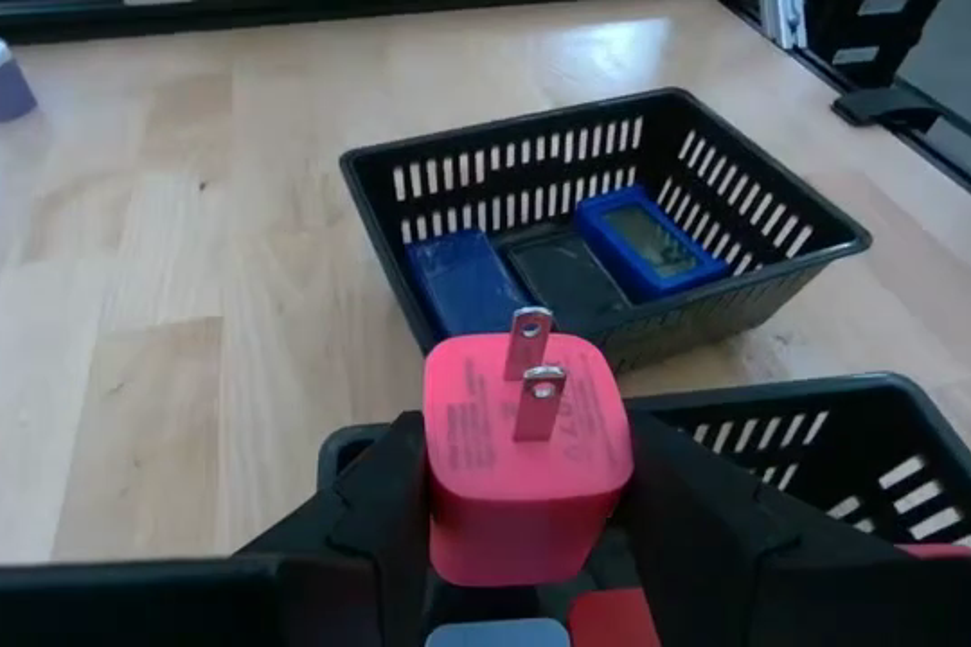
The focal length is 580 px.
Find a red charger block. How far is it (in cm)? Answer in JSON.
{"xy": [527, 425], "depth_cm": 9.0}
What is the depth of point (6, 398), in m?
0.208
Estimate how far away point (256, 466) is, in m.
0.193
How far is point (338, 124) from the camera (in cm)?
33.1
